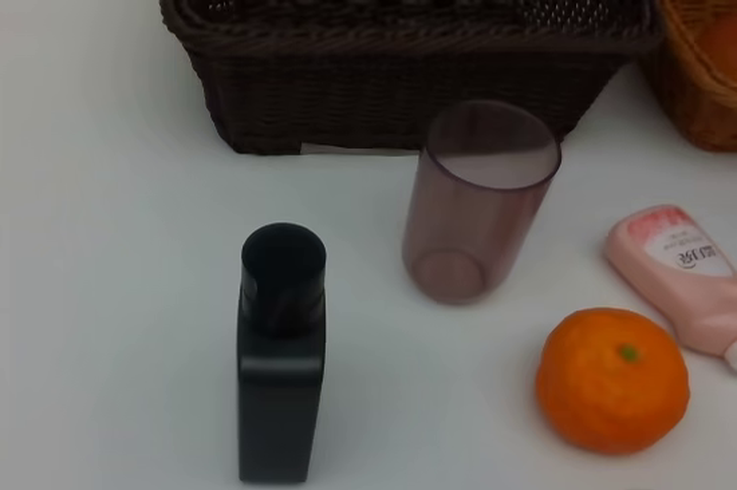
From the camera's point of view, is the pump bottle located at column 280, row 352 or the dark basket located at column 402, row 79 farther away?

The dark basket

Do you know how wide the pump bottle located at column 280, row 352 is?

About 0.032 metres

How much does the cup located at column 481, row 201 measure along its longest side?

About 0.114 metres

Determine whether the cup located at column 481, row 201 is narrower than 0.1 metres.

Yes

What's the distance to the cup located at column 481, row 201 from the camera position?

About 0.387 metres

